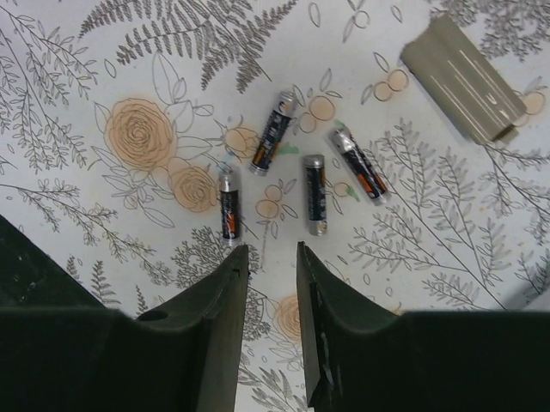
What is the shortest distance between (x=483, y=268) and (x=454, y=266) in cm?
1.5

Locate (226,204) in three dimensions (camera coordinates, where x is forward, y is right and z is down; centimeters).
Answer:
(18.1, -2.6, -0.3)

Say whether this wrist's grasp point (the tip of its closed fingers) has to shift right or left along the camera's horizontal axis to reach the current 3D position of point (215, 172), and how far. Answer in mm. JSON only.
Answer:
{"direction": "left", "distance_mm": 31}

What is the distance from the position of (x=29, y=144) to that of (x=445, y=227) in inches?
9.40

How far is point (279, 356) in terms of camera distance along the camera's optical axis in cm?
22.8

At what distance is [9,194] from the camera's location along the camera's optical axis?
21.0 cm

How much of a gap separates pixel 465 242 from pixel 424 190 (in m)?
0.038

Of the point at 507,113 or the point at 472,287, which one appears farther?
the point at 472,287

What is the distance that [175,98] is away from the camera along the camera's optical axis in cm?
17.3

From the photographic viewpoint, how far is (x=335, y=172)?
0.176 metres

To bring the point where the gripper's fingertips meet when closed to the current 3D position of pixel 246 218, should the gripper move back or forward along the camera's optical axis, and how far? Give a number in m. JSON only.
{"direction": "forward", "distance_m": 0.043}

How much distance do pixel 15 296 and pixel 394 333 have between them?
0.972ft

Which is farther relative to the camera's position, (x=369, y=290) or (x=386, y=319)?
(x=369, y=290)

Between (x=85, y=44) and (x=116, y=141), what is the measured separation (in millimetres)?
50

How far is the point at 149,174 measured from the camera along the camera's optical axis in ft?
0.626

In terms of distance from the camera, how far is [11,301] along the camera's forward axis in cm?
24.7

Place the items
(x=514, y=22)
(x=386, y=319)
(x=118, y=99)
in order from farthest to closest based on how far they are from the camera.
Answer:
(x=118, y=99)
(x=514, y=22)
(x=386, y=319)

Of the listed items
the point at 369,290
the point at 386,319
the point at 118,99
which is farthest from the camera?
the point at 369,290

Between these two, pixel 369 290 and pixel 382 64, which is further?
pixel 369 290

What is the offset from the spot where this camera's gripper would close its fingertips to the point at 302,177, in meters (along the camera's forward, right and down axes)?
(0.030, 0.016, -0.036)

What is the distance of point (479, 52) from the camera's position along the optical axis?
0.478 ft

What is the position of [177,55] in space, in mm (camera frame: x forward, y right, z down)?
(165, -48, -76)

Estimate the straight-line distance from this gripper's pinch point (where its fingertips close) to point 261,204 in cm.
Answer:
4.5

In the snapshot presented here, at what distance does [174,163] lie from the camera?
0.186 m

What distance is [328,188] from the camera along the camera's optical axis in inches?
7.07

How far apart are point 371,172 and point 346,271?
0.063 meters

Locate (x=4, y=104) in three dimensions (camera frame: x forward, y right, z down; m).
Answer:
(0.187, -0.152, -0.059)
